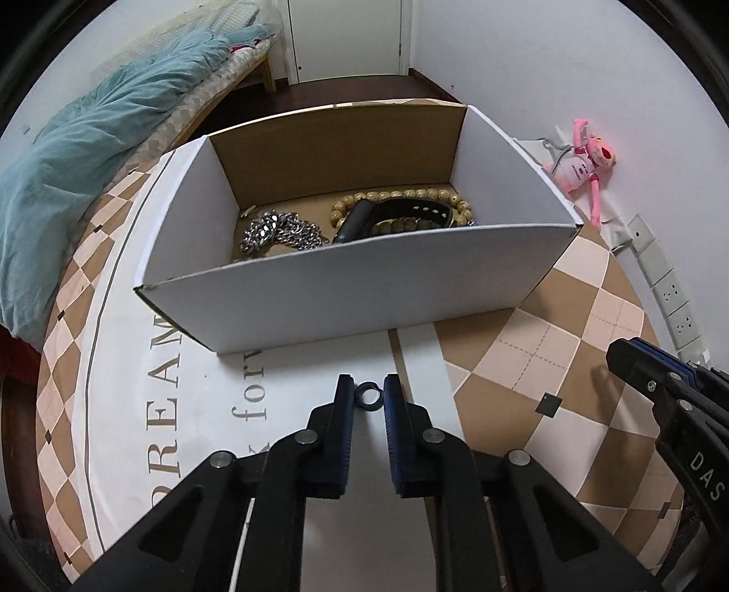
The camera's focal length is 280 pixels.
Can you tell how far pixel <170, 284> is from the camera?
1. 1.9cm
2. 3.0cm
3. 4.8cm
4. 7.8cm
4
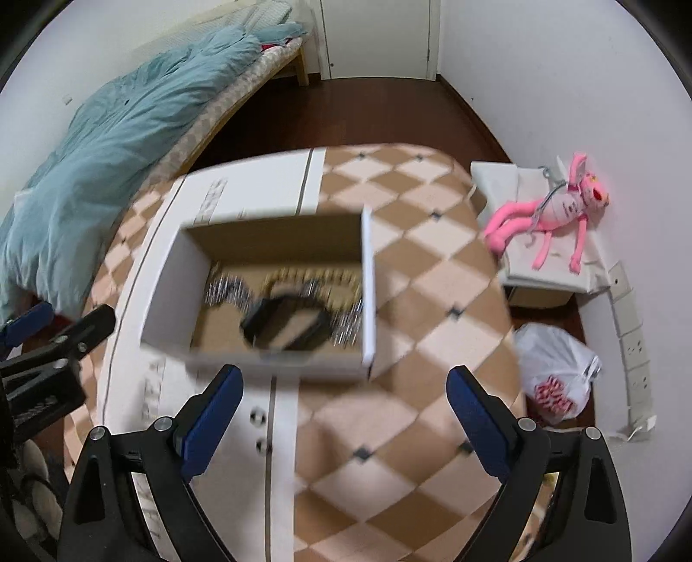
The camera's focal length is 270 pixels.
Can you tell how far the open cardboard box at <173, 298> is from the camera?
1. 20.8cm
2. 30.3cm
1
